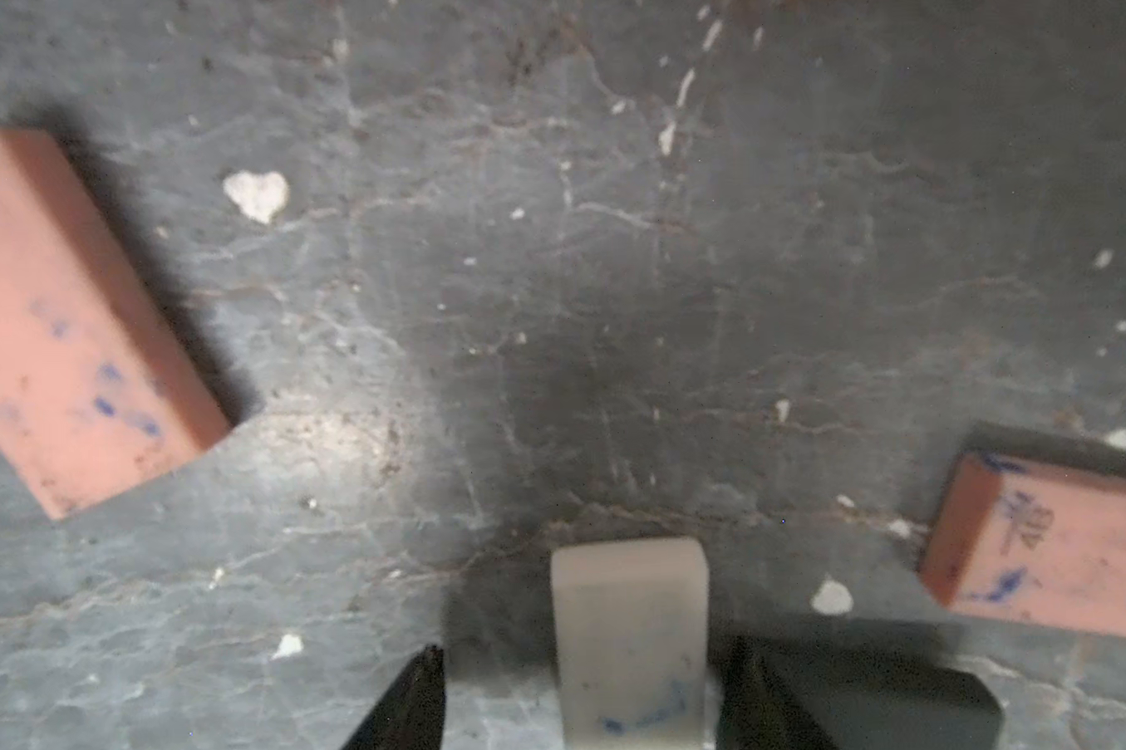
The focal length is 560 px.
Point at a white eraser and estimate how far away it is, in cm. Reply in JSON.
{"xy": [629, 586], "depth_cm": 9.0}
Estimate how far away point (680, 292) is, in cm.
8.6
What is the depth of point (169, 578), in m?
0.094
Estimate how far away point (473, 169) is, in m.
0.080
